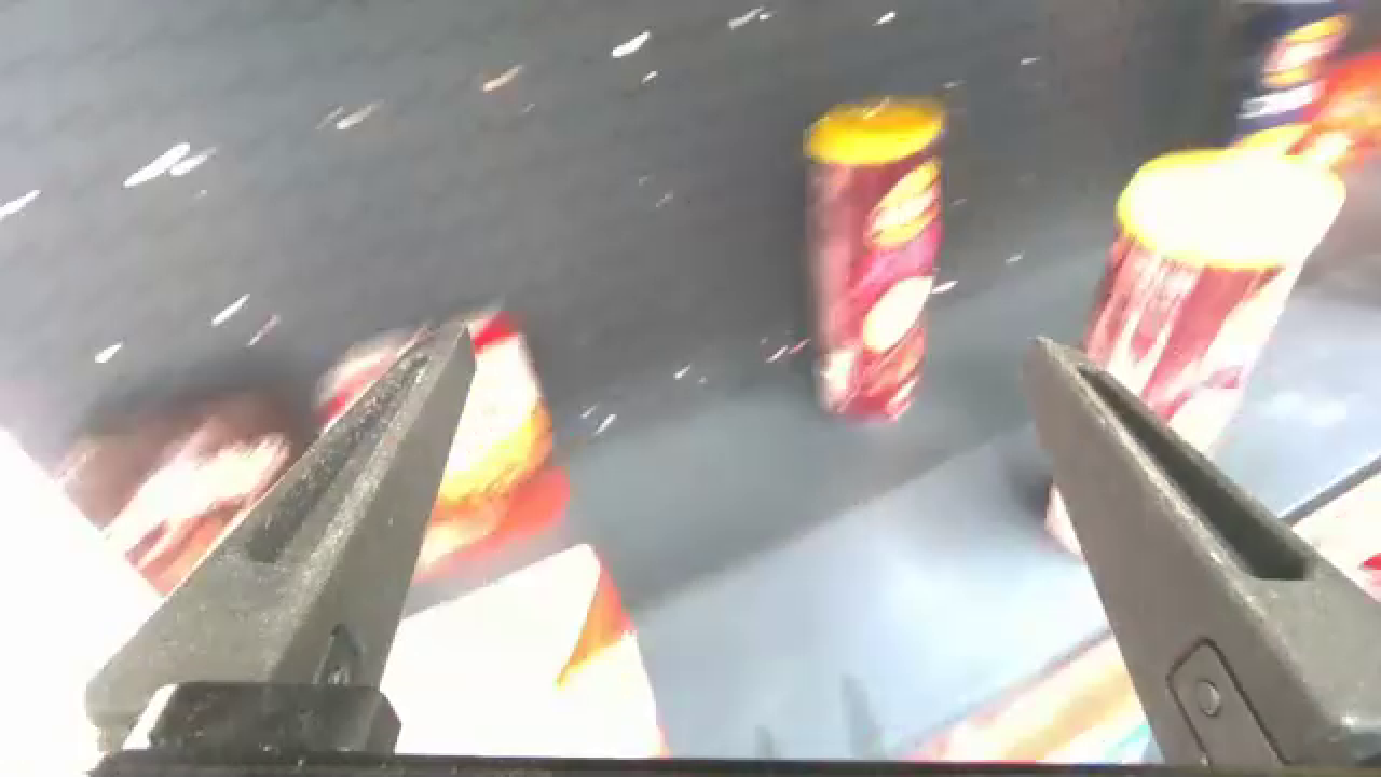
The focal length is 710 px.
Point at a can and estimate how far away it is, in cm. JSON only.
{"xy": [870, 141], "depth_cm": 40.6}
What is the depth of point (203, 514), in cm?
36.0
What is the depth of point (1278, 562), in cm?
7.4
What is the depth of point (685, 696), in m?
0.354
